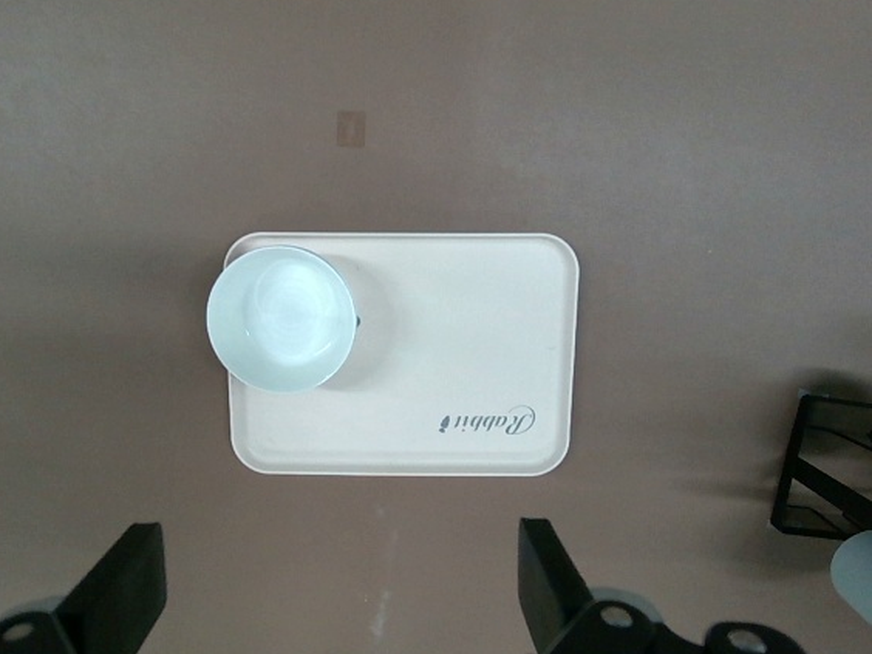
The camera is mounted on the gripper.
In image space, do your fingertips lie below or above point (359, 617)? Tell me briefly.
The fingertips appear above point (359, 617) in the picture.
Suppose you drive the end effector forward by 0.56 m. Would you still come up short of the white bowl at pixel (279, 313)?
no
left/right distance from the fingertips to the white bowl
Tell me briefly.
About 0.079 m left.
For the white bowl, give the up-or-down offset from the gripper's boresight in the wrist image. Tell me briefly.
Should be 0.025 m up.
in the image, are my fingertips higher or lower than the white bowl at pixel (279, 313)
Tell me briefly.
In the image, the fingertips appear lower than the white bowl at pixel (279, 313).
